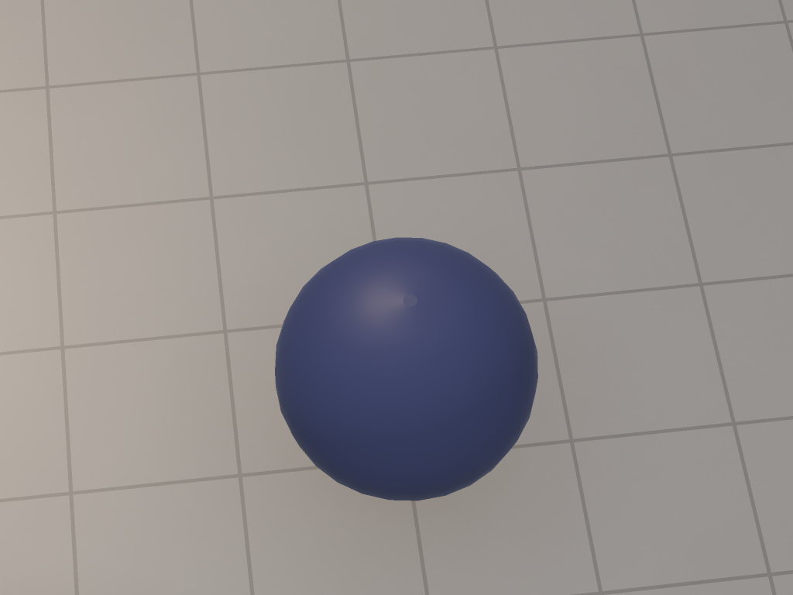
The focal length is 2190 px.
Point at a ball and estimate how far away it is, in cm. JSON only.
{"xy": [406, 369], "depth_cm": 44.3}
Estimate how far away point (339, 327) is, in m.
0.449
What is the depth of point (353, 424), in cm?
44.8
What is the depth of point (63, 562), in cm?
47.7
